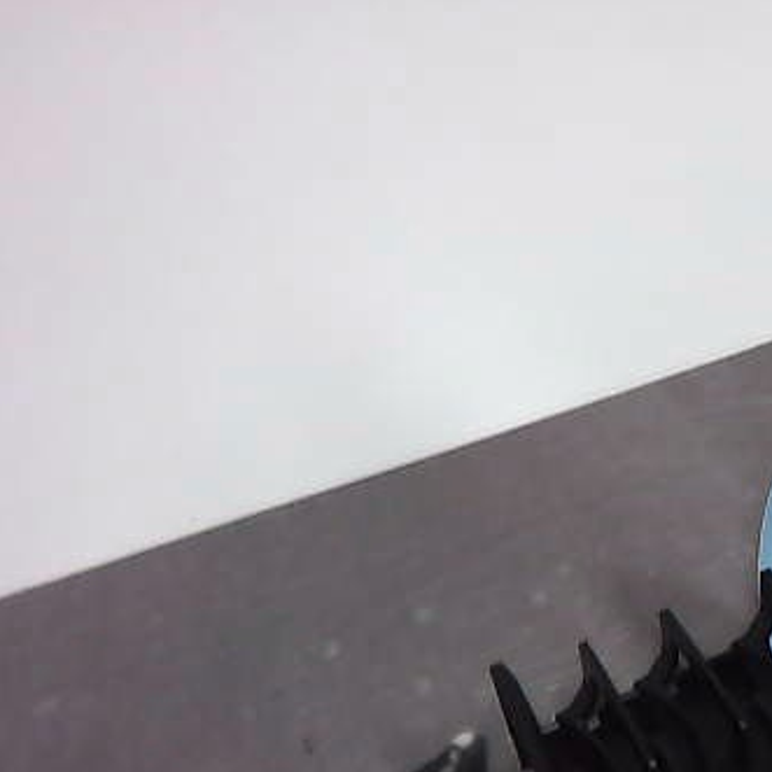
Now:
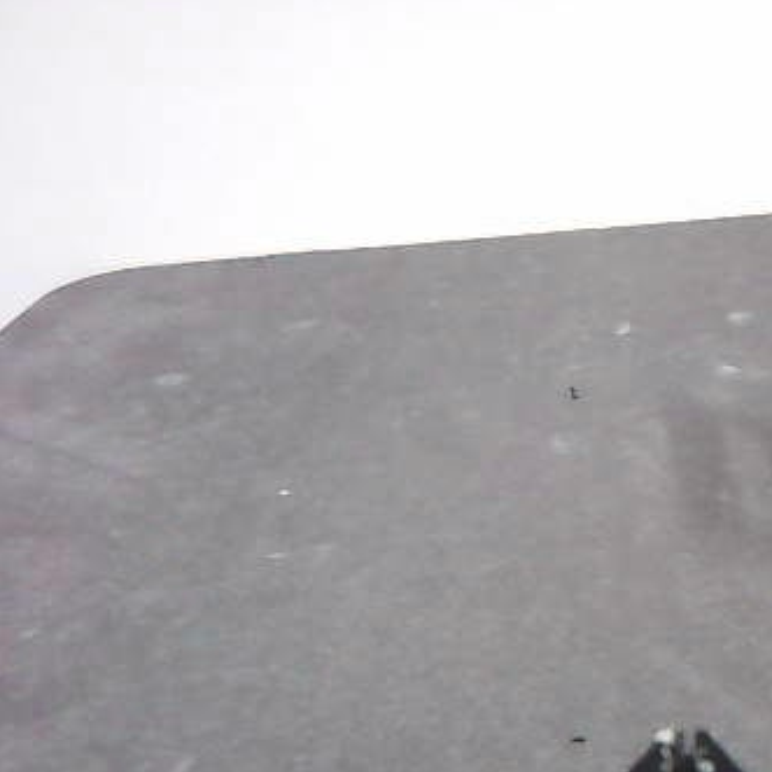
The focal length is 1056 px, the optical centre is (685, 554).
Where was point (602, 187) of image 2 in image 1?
[276, 470]
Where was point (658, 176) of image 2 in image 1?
[323, 449]
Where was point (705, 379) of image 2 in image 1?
[409, 703]
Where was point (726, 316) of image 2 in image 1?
[413, 615]
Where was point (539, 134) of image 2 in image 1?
[208, 446]
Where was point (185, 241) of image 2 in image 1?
out of view
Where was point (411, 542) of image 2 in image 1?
out of view
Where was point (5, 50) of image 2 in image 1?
out of view
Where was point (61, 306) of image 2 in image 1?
out of view
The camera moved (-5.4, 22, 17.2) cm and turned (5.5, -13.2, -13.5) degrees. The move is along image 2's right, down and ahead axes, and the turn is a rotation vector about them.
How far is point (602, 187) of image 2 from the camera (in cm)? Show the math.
Same point in image 1: (276, 470)
Lens distortion: small
With the camera's turn undone = (276, 470) rotated by (-5.5, 13.2, 13.5) degrees = (554, 513)
Disparity in y = 513 - 187 = 326 px
Pixels from centre = 513 - 554 = -41 px
Depth = (focal length * move down - pixels from centre * move ahead) / disparity = (1056 * 22 - (-41) * 17.2) / 326 = (23232 - (-705.2)) / 326 = 23937.2 / 326 = 73.4 cm
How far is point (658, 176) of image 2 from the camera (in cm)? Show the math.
Same point in image 1: (323, 449)
Lens distortion: small
With the camera's turn undone = (323, 449) rotated by (-5.5, 13.2, 13.5) degrees = (599, 503)
Disparity in y = 503 - 176 = 327 px
Pixels from centre = 503 - 554 = -51 px
Depth = (focal length * move down - pixels from centre * move ahead) / disparity = (1056 * 22 - (-51) * 17.2) / 327 = (23232 - (-877.2)) / 327 = 24109.2 / 327 = 73.7 cm
